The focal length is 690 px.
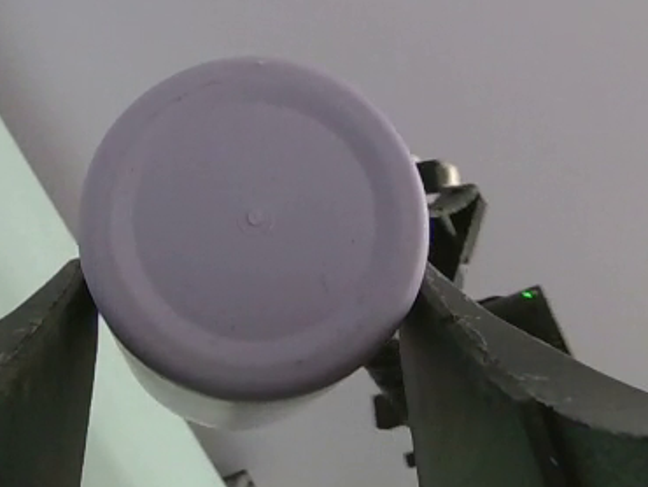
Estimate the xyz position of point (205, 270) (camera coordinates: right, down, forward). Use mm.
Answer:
(-19, 4, 111)

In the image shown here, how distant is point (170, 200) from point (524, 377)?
6.0cm

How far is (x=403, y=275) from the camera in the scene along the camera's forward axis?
0.116m

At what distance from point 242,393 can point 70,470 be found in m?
0.033

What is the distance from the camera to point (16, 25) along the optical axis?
0.782 m

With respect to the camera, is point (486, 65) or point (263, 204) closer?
point (263, 204)

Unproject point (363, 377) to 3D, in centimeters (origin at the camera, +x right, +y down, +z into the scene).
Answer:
(4.5, 15.9, 84.1)

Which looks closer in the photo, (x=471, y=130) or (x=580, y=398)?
(x=580, y=398)

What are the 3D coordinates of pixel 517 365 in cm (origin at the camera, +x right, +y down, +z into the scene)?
(2.5, 1.5, 9.1)

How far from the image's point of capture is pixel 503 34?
0.718 m

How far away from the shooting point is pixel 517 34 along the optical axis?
716 mm

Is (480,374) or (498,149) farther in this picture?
(498,149)

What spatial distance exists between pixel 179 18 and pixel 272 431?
1.699 ft

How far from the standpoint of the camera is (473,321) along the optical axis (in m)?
0.108

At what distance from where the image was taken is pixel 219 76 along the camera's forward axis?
11.9 centimetres

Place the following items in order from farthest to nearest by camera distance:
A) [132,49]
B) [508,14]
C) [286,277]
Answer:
[132,49] > [508,14] > [286,277]

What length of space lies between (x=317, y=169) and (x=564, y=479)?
0.063 meters

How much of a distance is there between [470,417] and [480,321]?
0.051ft

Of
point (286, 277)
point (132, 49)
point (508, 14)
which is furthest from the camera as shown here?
point (132, 49)

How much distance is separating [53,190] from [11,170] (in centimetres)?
7.7

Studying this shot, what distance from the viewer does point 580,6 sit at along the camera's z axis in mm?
700

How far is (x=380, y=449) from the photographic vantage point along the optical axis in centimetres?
86.3

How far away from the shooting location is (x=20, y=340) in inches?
3.74
